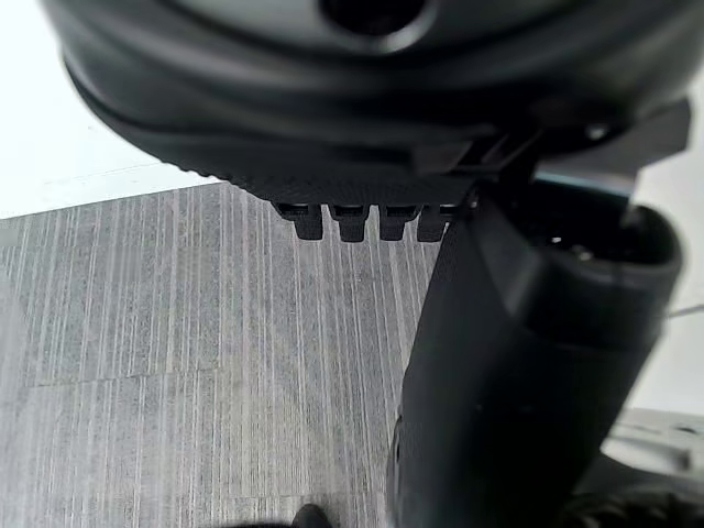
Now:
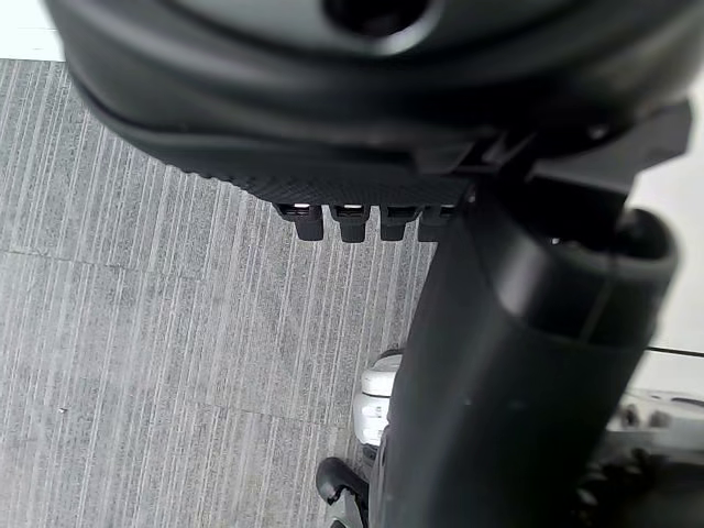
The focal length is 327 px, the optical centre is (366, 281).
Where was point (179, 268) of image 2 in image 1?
[196, 363]
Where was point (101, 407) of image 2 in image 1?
[138, 526]
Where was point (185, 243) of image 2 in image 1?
[198, 337]
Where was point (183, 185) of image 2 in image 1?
[188, 285]
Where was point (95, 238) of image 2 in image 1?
[114, 353]
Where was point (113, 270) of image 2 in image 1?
[134, 379]
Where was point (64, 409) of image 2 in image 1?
out of view
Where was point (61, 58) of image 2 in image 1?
[66, 204]
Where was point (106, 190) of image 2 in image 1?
[119, 308]
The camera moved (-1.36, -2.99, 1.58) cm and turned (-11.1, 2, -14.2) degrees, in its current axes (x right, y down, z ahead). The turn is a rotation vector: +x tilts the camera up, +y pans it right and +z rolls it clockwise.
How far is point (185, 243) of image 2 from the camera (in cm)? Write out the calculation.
Same point in image 1: (198, 337)
Lens distortion: small
Corrected for the turn = (198, 337) rotated by (11.1, -2, 14.2) degrees = (183, 229)
Shift in y = 229 − 243 = -14 px
Pixels from centre = 229 − 281 = -52 px
Depth = (focal length × move down − pixels from centre × move ahead) / shift = (327 × (-2.99) − (-52) × 1.58) / (-14) = (-977.73 − (-82.16)) / (-14) = -895.57 / (-14) = 64.0 cm
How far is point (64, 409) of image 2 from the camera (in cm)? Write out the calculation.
Same point in image 1: out of view, so can't triangulate
Depth by eye ≈ 63.0 cm
